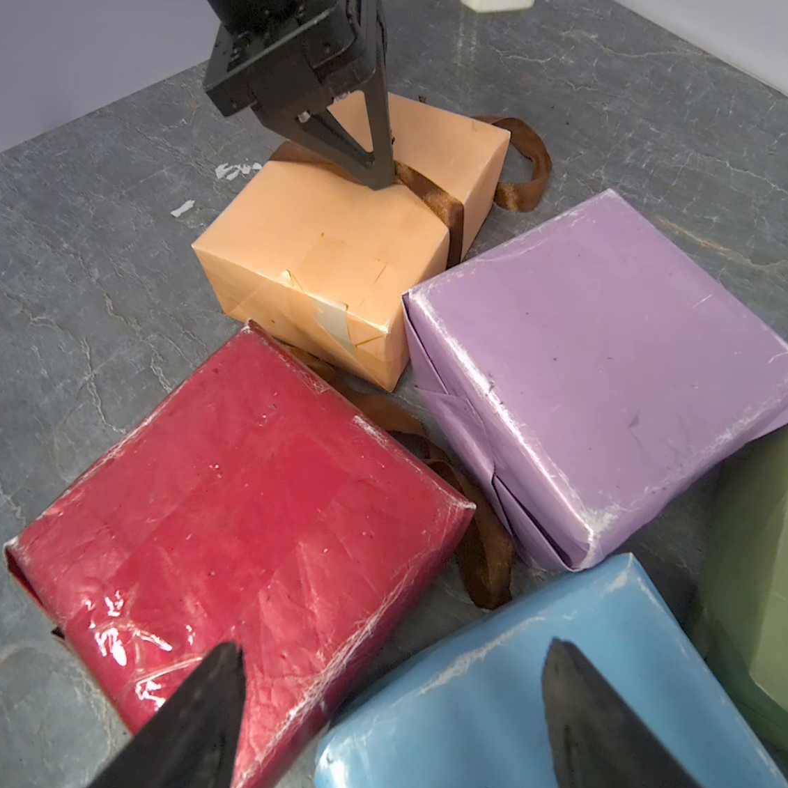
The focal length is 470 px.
Input: can u tell if the brown ribbon near 431,192 is left or right of gripper
Output: right
Input: Looking at the wrist feed, should the fingers be moved up or down to point at the brown ribbon near 431,192?
Output: up
Input: How far does the TCP still need to travel forward to reach the level of the brown ribbon near 431,192 in centimetres?
Output: 23.6 cm
